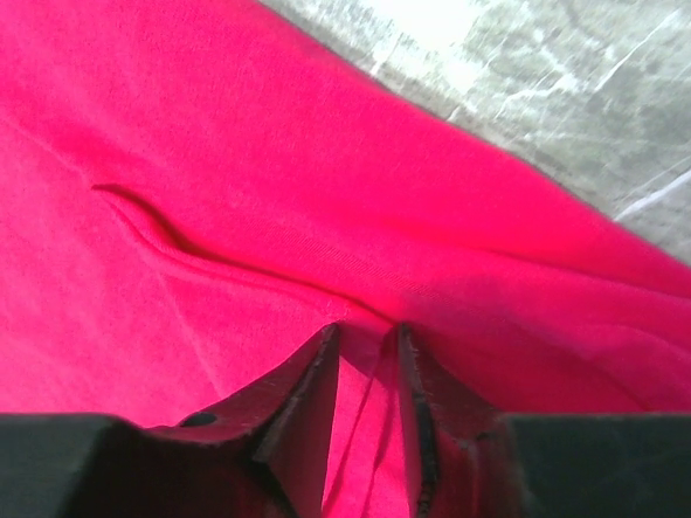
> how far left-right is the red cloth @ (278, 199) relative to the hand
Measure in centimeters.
That's 2.7 centimetres to the left.
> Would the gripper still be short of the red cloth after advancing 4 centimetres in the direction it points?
No.
